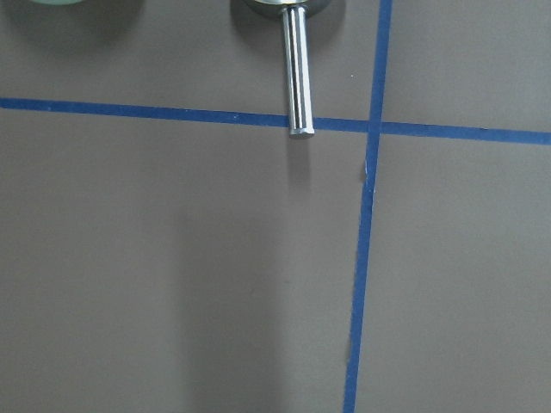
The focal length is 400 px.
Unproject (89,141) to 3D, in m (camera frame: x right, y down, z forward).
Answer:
(-0.167, -0.057, 0.356)

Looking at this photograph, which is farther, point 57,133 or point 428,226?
point 57,133

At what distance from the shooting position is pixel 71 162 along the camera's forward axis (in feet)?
1.175

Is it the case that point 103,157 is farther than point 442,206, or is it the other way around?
point 103,157

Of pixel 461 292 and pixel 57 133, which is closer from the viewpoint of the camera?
pixel 461 292

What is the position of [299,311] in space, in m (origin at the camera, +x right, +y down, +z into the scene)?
(0.020, 0.092, 0.347)

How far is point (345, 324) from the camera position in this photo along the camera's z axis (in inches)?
13.56

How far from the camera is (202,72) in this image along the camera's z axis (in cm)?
34.4

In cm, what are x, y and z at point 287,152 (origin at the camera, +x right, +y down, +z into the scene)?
(1.0, -4.5, 34.1)

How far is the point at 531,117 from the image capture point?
1.061ft

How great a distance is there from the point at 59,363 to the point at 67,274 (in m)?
0.085

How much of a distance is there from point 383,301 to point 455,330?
64 millimetres

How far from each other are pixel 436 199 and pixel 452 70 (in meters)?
0.107

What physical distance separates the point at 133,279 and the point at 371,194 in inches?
8.79

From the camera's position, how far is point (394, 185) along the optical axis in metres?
0.335

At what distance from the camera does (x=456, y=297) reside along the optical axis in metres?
0.336

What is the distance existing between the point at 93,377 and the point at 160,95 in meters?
0.265

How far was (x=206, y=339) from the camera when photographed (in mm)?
356

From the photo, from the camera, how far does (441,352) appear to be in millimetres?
339

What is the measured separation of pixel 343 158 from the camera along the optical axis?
33.7cm
